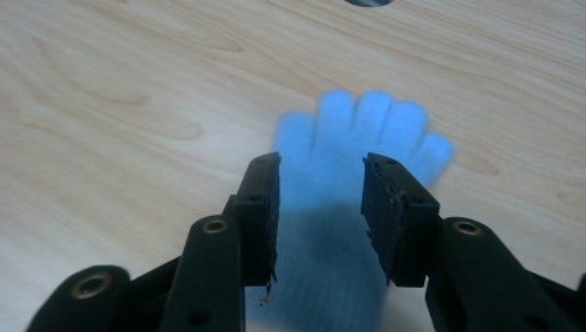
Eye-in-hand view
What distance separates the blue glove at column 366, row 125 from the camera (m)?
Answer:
0.156 m.
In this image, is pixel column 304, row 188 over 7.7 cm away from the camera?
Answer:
yep
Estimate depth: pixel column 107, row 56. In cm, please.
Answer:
18.9 cm or so.
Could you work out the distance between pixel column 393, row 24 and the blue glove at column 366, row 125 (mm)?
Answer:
~93 mm
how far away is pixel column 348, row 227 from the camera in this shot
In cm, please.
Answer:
Pixel column 348, row 227 sits about 12.9 cm away.
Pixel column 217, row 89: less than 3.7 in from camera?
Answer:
nope
